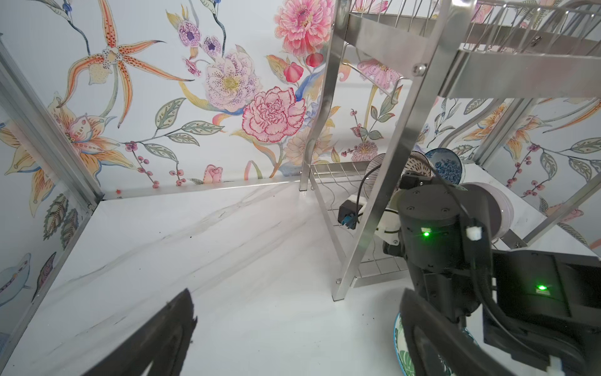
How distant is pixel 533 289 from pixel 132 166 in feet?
2.245

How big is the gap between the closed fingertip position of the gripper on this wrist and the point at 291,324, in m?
0.294

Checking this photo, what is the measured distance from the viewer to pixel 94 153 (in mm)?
466

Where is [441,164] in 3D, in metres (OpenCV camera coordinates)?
(0.376, -0.044, 0.550)

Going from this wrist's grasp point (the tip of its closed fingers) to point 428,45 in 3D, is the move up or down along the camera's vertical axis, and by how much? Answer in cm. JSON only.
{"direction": "up", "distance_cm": 14.1}

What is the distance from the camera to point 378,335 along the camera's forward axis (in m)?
0.339

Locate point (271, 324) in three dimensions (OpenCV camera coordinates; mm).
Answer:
(-42, 211, 337)

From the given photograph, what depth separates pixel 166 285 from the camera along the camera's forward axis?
0.365m

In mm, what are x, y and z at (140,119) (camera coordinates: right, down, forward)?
(-335, -127, 448)

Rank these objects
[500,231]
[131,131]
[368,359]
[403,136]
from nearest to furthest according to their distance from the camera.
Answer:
1. [403,136]
2. [368,359]
3. [500,231]
4. [131,131]

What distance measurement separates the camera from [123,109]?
0.430m

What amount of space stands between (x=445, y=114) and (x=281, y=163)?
52.7cm

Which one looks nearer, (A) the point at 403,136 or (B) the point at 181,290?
(A) the point at 403,136

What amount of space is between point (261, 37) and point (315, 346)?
521mm

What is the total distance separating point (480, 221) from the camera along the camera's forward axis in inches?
6.73

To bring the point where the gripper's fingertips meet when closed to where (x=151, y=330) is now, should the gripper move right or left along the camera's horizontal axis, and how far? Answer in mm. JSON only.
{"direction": "left", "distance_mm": 48}

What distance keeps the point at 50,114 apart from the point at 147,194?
22.1 cm

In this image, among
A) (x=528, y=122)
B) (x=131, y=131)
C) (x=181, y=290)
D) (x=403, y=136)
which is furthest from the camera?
(x=528, y=122)

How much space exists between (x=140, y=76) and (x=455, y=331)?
0.541m

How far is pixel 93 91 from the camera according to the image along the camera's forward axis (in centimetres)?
40.0

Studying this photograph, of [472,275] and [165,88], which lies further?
[165,88]

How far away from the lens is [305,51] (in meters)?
0.453

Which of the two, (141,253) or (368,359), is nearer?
(368,359)

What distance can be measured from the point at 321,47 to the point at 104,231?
575mm

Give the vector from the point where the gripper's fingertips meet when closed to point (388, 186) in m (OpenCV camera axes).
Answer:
(0.093, -0.048, 0.120)

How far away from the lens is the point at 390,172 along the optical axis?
20.4cm

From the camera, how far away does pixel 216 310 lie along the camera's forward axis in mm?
343
